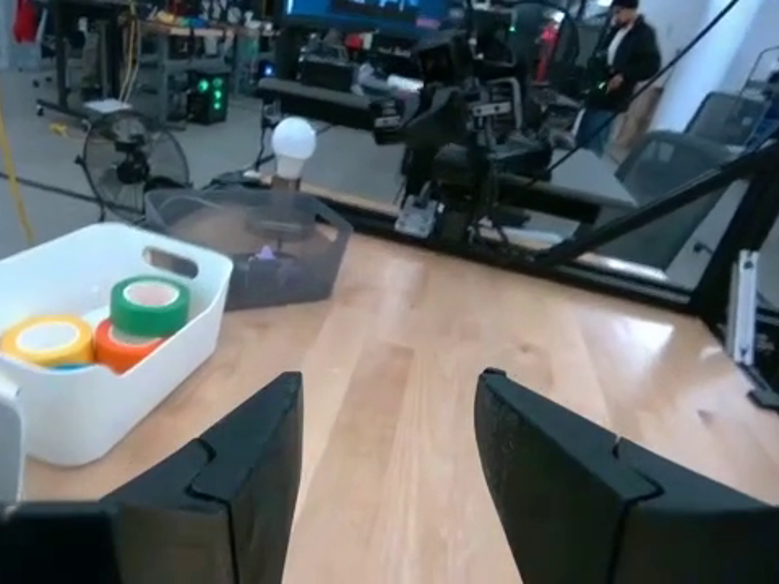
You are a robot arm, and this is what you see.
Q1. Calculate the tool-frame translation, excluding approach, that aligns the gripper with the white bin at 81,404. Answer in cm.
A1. In the end effector's frame, pointing the fingers straight at the white bin at 81,404 calls for a shift of 15.7 cm left and 10.4 cm down.

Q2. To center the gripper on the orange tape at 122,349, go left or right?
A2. The orange tape at 122,349? left.

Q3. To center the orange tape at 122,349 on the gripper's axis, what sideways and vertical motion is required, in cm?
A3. The gripper should go 16.9 cm left and 11.2 cm down.

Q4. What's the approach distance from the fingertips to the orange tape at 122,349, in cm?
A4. The orange tape at 122,349: 25.1 cm.

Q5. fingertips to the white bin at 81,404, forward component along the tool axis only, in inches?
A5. 6.4 in ahead.

